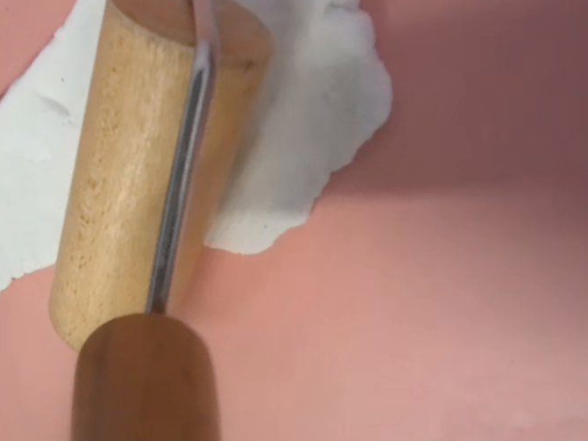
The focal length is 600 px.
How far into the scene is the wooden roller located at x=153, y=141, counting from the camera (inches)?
4.8 inches
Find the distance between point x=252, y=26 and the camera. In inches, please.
5.3 inches
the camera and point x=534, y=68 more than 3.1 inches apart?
yes
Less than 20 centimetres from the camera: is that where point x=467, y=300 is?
yes
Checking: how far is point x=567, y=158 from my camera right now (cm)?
13.7 centimetres
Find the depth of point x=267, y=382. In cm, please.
18.3 centimetres
